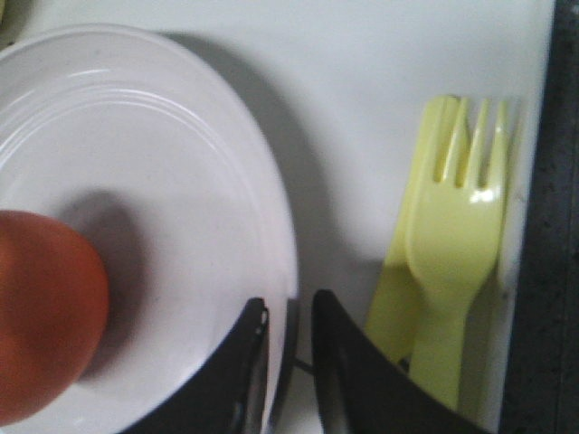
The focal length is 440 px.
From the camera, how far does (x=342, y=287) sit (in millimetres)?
146

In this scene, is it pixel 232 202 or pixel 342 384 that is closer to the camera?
pixel 342 384

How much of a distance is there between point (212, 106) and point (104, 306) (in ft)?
0.26

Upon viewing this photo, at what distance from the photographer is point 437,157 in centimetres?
13.2

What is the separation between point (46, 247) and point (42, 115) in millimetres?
80

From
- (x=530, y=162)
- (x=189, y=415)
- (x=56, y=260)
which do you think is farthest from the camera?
(x=56, y=260)

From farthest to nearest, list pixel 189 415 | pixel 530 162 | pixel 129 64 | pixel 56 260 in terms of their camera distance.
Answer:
pixel 129 64 > pixel 56 260 > pixel 530 162 > pixel 189 415

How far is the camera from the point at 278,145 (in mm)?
163

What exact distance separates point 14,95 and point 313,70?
12.9cm

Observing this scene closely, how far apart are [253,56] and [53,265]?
4.03 inches

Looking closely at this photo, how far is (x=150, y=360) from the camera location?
0.17 m

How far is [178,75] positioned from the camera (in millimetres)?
163

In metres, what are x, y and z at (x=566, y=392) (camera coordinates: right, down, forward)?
(0.077, 0.051, 0.123)

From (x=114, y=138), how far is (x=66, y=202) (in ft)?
0.11

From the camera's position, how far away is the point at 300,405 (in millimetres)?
145

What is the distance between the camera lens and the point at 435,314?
0.12 m

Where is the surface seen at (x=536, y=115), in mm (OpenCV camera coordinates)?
(69, -25, 124)

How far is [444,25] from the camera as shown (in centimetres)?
14.6

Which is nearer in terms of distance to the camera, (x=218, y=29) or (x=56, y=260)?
(x=56, y=260)

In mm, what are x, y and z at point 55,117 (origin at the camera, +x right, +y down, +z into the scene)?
(-100, -38, 195)

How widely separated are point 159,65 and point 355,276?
0.10m

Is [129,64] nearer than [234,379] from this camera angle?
No

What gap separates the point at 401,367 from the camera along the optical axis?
128 millimetres
